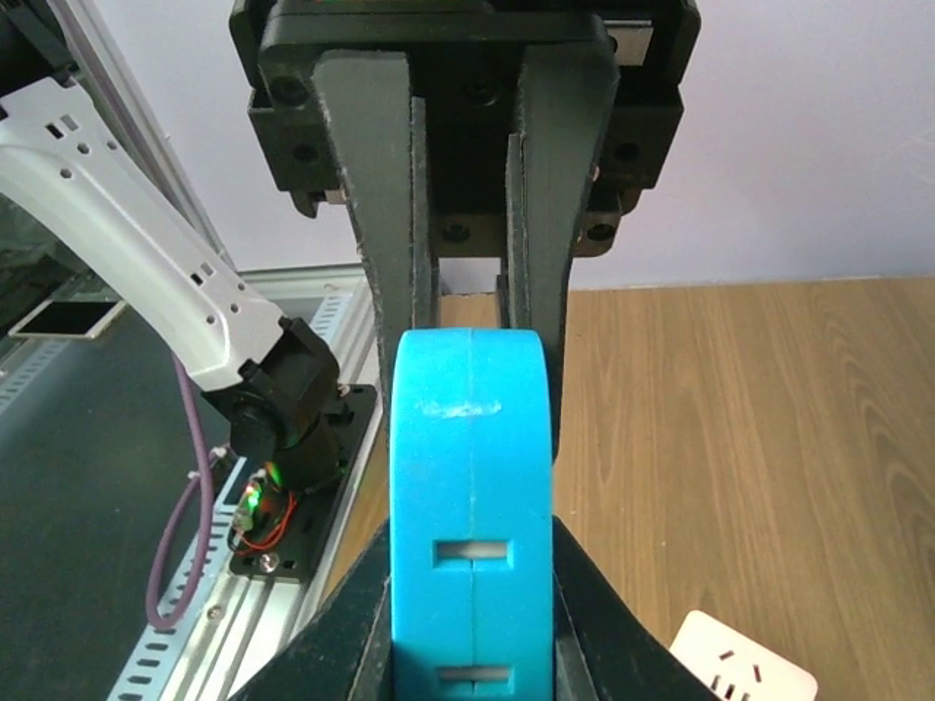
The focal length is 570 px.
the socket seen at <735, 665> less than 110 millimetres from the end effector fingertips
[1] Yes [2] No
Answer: 2
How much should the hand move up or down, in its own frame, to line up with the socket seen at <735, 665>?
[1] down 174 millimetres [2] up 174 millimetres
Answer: 1
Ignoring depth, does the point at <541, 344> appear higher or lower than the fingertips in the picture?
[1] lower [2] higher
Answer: 2
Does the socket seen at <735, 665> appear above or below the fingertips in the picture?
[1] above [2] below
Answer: 2
